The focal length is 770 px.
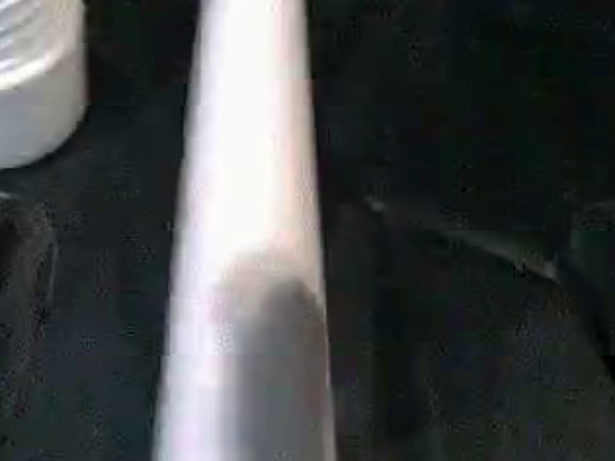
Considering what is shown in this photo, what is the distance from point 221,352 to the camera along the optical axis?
13.9cm

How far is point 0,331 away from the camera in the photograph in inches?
3.12

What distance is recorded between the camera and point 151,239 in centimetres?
19.4

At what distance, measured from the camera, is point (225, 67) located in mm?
183

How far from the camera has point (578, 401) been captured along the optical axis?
0.591 ft

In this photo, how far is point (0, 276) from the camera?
3.11 inches

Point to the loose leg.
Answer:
(254, 190)

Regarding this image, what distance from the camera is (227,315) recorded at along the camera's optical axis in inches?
5.62

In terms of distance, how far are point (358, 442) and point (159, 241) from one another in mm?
69

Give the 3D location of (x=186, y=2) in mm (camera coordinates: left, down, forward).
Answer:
(39, -73, 242)

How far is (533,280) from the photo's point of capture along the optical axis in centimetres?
19.6

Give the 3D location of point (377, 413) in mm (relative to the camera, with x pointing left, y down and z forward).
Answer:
(-15, 40, 174)
